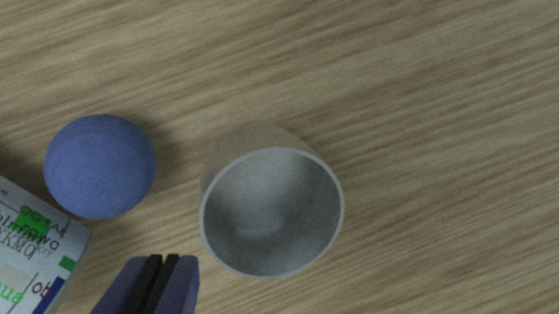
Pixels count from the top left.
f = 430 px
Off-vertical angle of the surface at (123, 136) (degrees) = 26
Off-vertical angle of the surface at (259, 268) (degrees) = 0
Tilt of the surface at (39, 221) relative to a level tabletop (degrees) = 82
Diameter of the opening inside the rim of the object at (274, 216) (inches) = 2.8
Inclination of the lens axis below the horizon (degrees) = 66
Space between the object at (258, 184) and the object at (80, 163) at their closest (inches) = 0.9
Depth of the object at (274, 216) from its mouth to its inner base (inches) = 1.7
